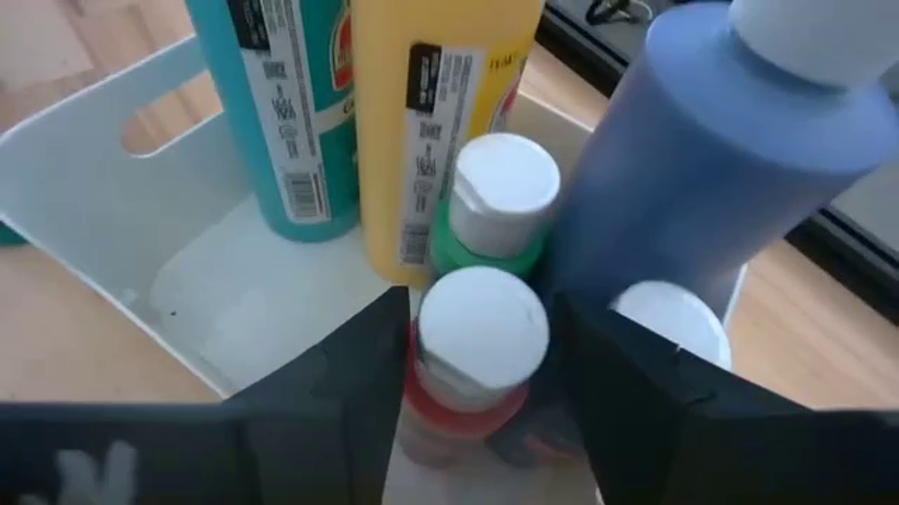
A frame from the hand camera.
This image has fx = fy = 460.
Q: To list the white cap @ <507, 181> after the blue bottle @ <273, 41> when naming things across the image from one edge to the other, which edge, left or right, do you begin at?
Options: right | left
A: left
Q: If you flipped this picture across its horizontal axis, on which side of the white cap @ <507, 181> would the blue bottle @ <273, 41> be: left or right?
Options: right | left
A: left
